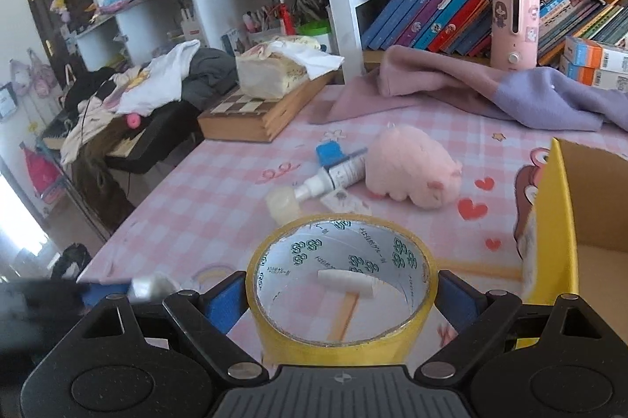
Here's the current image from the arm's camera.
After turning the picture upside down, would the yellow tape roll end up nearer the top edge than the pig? Yes
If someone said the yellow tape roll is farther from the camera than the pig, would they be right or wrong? Wrong
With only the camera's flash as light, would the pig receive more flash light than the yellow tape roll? No
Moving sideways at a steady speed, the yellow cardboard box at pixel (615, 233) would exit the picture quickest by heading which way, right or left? Right
